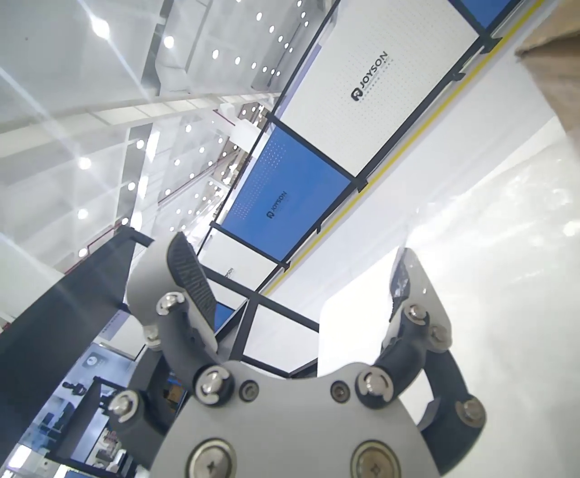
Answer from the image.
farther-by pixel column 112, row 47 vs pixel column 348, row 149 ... 0.60 m
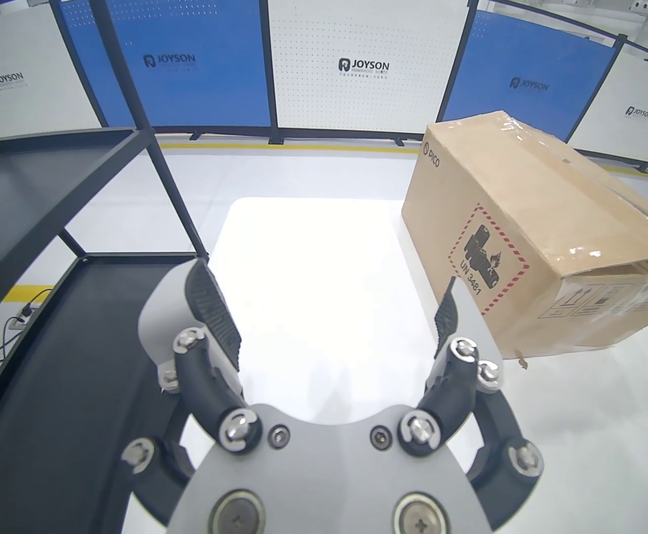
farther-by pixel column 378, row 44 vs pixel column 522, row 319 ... 1.58 m
